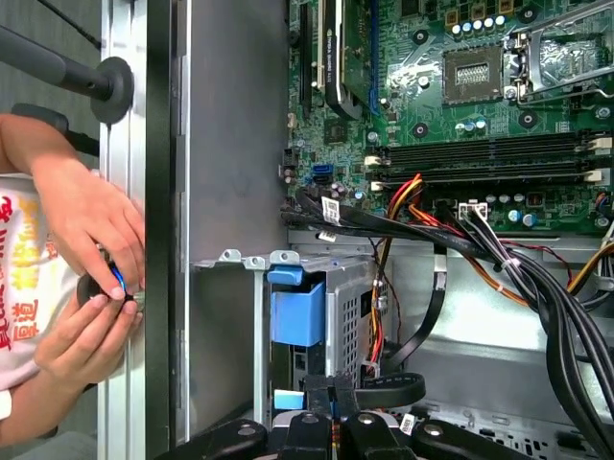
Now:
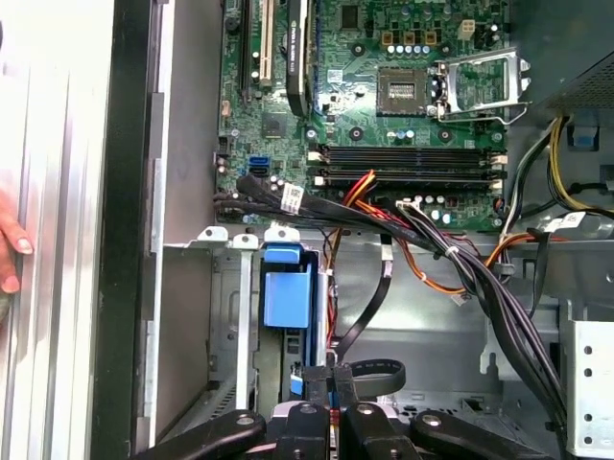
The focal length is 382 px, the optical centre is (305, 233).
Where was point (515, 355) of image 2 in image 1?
[568, 398]
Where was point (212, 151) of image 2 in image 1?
[278, 164]
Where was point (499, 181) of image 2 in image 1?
[595, 172]
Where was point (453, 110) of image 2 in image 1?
[536, 88]
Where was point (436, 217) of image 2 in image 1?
[514, 218]
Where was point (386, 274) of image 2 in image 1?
[438, 287]
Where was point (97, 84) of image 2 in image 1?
hidden
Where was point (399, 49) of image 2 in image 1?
[466, 27]
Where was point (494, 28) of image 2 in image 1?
out of view
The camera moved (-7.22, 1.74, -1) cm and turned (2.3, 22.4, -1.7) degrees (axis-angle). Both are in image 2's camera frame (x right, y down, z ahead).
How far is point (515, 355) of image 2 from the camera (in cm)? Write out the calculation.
Match in image 1: (568, 398)
Lens distortion: small
Corrected for the turn = (568, 398) rotated by (-2.3, -22.4, 1.7) degrees = (385, 394)
Shift in x = 385 - 515 = -130 px
Pixels from centre = 385 - 305 = 80 px
Depth = (focal length * move right - pixels from centre * move ahead) / shift = (382 * (-7.22) - 80 * (-1)) / (-130) = (-2758.04 - (-80)) / (-130) = -2678.04 / (-130) = 20.6 cm
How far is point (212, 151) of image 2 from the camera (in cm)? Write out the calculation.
Match in image 1: (278, 164)
Lens distortion: small
Corrected for the turn = (278, 164) rotated by (-2.3, -22.4, 1.7) degrees = (118, 170)
Shift in x = 118 - 212 = -94 px
Pixels from centre = 118 - 305 = -187 px
Depth = (focal length * move right - pixels from centre * move ahead) / shift = (382 * (-7.22) - (-187) * (-1)) / (-94) = (-2758.04 - 187) / (-94) = -2945.04 / (-94) = 31.3 cm
